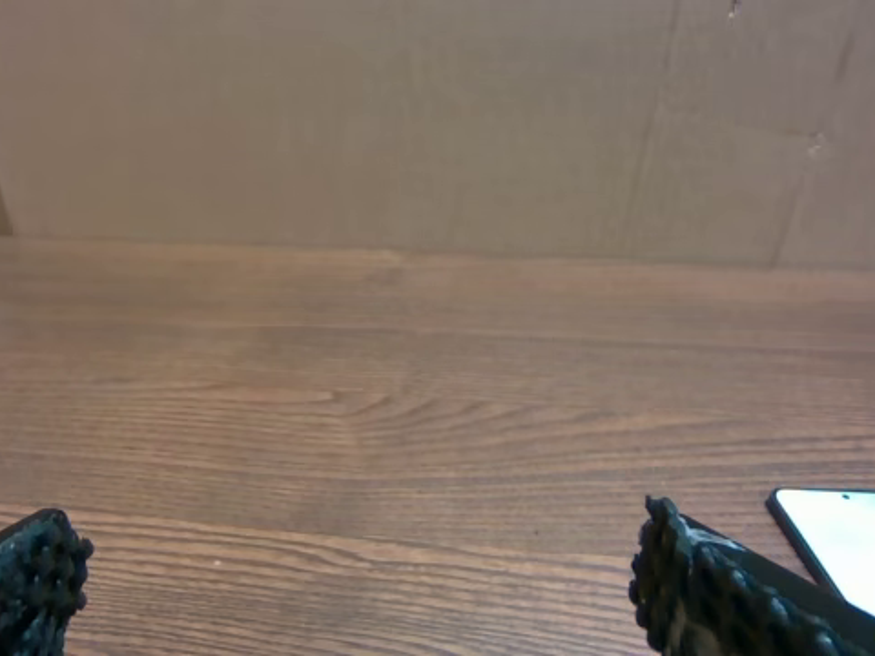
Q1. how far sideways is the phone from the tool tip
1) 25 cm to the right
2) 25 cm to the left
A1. 1) 25 cm to the right

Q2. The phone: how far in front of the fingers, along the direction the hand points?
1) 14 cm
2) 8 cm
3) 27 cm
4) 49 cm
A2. 1) 14 cm

